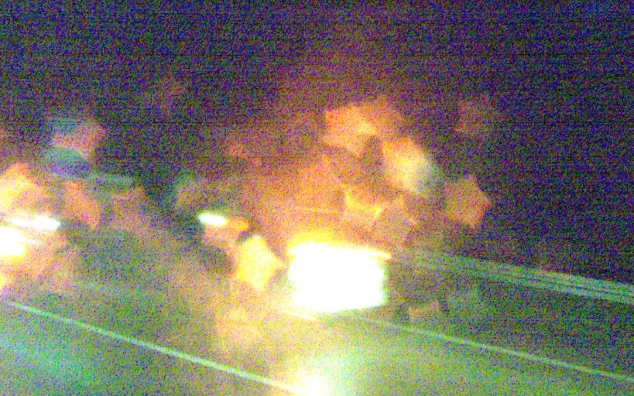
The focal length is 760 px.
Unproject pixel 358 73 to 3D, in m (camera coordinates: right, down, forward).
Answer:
(1.50, -4.32, 27.31)

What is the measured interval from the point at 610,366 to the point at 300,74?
20.6 m

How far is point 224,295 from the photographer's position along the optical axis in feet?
27.0

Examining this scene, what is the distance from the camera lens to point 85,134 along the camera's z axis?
20.9m

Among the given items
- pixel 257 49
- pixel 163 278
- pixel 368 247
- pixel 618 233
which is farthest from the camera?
pixel 257 49

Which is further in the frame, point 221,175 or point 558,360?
point 221,175

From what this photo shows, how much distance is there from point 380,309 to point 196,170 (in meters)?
20.9

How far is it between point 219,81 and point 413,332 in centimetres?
2626

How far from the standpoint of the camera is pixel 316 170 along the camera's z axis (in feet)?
75.4

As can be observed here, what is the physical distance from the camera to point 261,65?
33680 millimetres

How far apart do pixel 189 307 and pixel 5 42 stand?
30.6 m

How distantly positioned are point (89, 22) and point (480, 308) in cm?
1326

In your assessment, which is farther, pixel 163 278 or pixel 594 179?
pixel 594 179

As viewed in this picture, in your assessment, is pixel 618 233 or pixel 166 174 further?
pixel 166 174

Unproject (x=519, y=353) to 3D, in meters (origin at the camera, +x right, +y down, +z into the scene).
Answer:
(2.39, 1.77, 8.91)

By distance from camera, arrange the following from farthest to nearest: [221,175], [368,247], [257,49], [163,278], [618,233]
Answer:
[257,49] → [221,175] → [618,233] → [163,278] → [368,247]

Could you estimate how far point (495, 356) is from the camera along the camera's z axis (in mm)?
8695

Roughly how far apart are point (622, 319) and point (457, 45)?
30.7 feet

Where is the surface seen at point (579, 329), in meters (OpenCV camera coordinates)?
(4.17, 2.00, 11.99)

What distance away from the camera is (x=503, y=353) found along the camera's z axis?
896 centimetres

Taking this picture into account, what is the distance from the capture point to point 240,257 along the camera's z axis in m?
8.16

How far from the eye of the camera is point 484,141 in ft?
67.6

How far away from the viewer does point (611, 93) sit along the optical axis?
59.4ft
